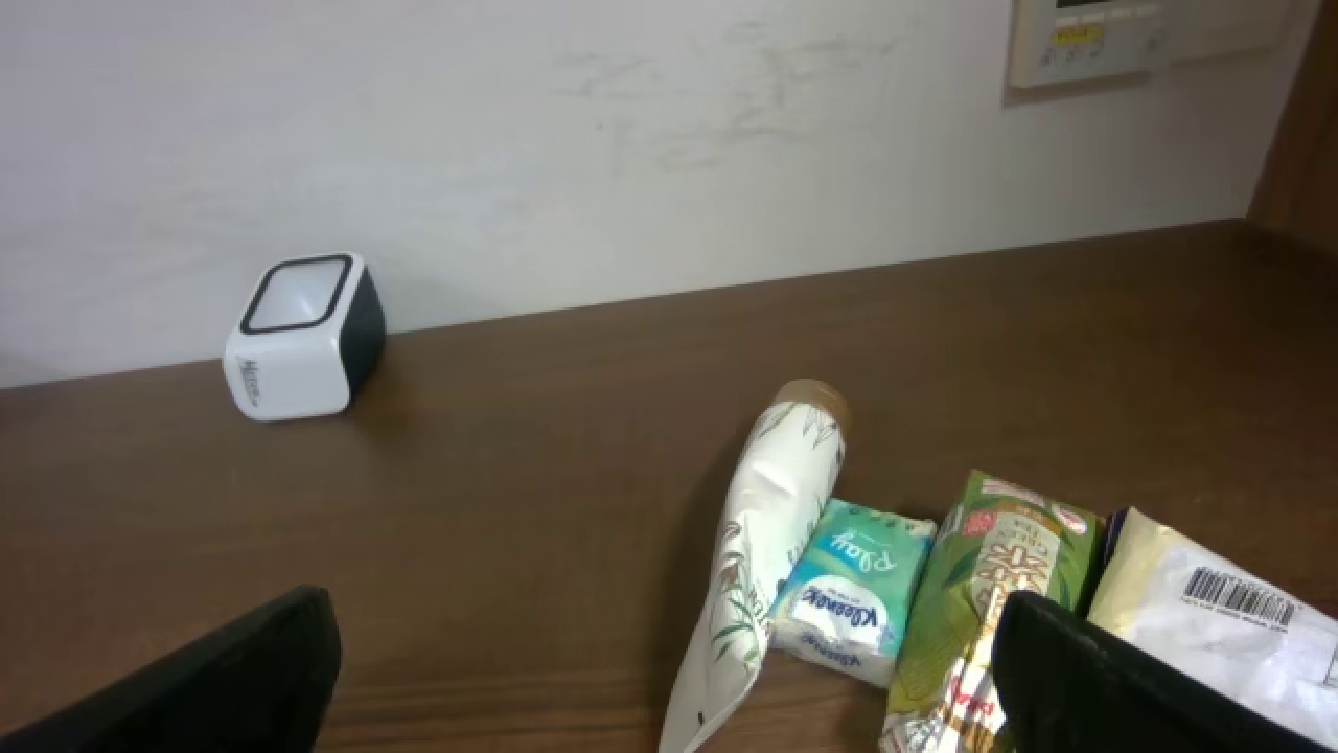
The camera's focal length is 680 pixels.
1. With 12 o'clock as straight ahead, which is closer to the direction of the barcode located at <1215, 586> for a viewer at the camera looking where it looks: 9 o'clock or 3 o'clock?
3 o'clock
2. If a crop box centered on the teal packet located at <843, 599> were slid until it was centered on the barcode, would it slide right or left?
right
